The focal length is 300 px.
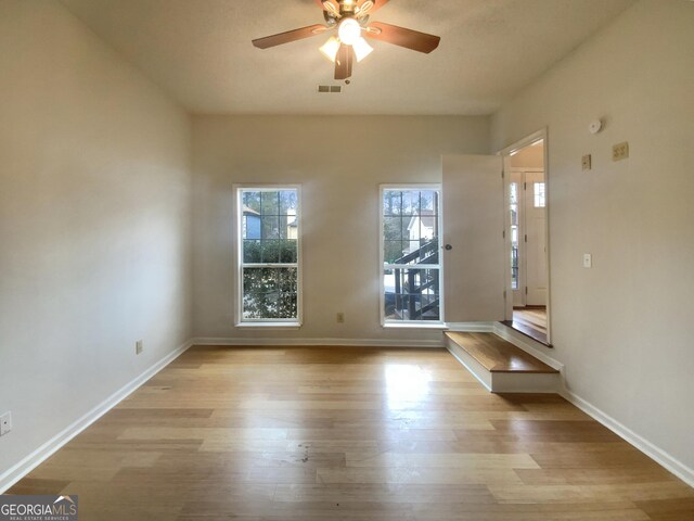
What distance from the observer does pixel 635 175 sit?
78.0 inches

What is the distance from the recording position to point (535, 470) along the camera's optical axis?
176cm

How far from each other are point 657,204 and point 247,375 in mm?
3415

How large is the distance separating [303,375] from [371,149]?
2.74 meters

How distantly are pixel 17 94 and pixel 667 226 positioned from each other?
12.5 feet

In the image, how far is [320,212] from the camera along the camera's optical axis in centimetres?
379

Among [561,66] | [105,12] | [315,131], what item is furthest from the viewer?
[315,131]

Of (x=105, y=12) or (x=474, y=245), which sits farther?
(x=474, y=245)

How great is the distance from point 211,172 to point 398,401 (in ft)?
11.0

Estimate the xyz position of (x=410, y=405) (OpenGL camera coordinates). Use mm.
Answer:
(513, -1171, -2449)

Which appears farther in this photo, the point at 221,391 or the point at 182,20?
the point at 221,391

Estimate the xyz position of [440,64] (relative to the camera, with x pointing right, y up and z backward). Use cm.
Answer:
(83, 172, -267)

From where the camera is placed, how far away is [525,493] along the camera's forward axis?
5.22 feet

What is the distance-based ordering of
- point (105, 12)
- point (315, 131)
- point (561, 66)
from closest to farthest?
1. point (105, 12)
2. point (561, 66)
3. point (315, 131)

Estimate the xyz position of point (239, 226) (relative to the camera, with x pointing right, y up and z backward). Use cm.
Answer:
(-137, 43, -385)

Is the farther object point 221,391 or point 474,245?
point 474,245

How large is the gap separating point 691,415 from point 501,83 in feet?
9.67

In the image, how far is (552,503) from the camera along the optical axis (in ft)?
5.04

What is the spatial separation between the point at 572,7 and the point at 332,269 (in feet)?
10.0

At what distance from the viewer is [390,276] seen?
12.9ft

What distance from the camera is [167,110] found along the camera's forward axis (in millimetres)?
3234

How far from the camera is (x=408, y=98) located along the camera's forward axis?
3299mm

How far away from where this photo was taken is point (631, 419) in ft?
6.60
